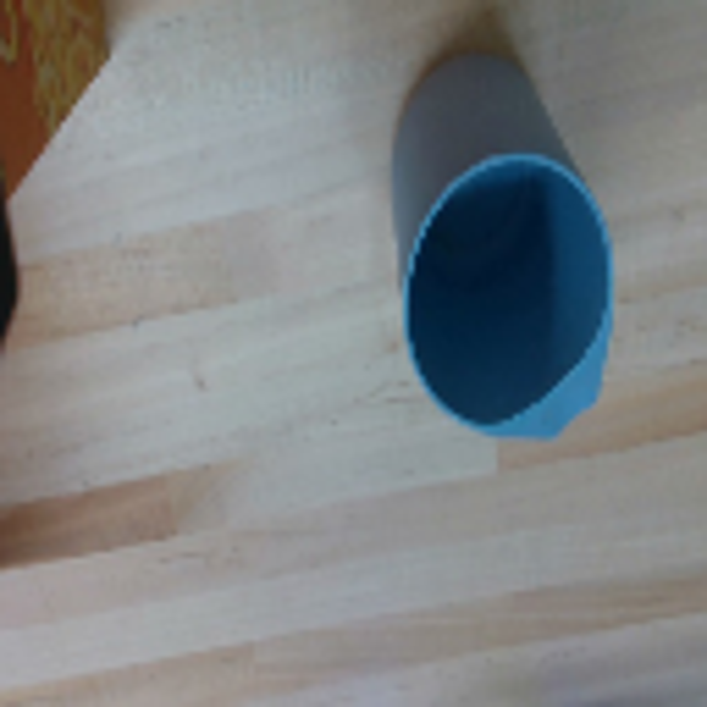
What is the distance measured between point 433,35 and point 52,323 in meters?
0.21

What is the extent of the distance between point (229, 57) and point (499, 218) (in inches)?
5.37

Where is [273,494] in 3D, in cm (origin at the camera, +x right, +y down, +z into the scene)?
(-4.7, 6.1, 39.2)

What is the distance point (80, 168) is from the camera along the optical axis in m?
0.32

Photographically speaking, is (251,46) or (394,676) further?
(394,676)

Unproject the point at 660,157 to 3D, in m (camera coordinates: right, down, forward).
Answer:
(0.141, -0.067, 0.318)

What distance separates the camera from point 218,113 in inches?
12.03

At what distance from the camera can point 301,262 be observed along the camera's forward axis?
1.100ft

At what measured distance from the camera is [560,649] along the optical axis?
17.61 inches

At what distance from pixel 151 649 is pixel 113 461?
113 mm

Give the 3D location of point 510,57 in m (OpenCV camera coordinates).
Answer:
(0.069, -0.097, 0.302)

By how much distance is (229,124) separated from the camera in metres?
0.31

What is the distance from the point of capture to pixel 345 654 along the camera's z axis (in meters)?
0.45

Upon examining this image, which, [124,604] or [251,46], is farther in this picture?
[124,604]

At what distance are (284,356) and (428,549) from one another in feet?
0.43

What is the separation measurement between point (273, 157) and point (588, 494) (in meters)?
0.23

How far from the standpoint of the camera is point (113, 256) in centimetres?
33.2

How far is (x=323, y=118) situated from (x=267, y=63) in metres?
0.03

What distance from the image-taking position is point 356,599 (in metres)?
0.43

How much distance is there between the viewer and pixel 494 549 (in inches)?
16.27
